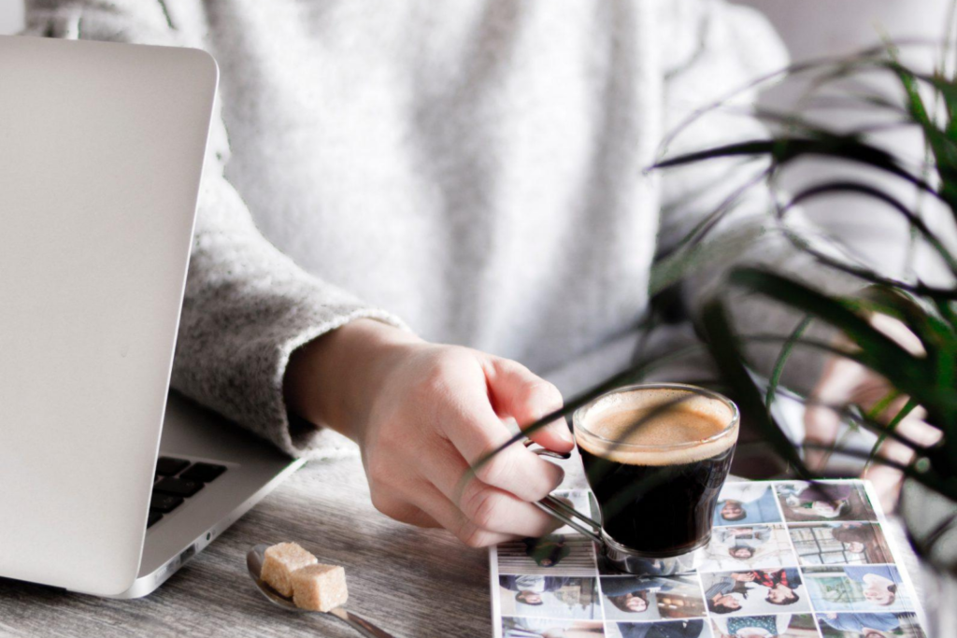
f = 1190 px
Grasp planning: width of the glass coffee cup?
0.081 m
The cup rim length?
0.073 m
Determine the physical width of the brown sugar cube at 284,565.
0.014 m
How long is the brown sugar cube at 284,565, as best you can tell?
0.021 m
